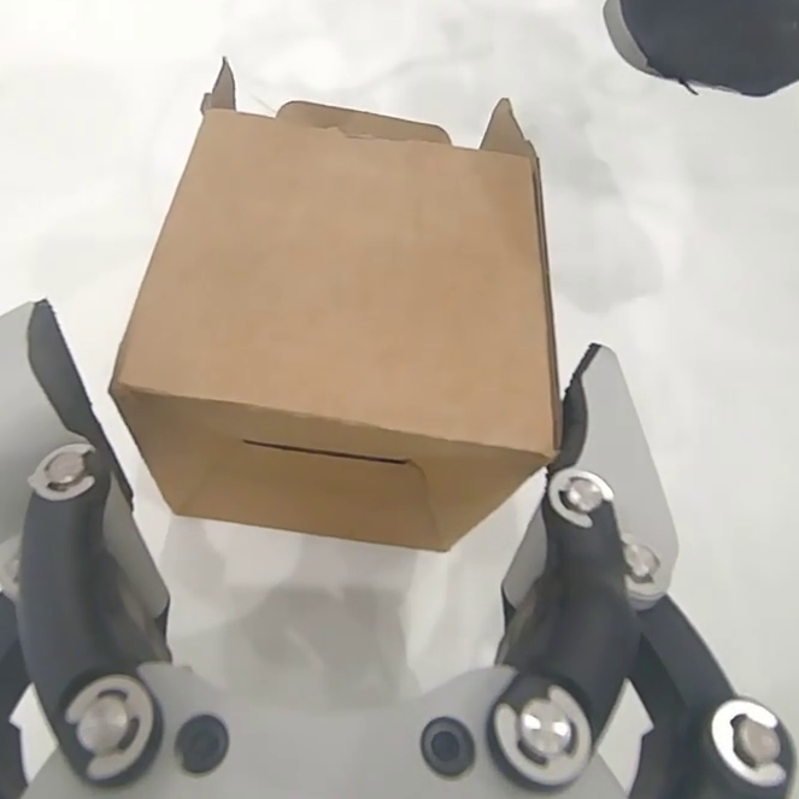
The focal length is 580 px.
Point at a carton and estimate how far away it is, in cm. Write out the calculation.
Position in the image: (352, 298)
Opposite edges: (137, 296), (553, 333)
Apparent size = √((553 - 137)² + (333 - 296)²) = 418 px
Physical size ≈ 8.2 cm
Distance = focal length × physical size / apparent size = 580 × 8.2 / 418 = 11.4 cm
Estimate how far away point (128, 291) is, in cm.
20.8
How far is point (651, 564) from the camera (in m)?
0.081
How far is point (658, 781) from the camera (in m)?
0.066
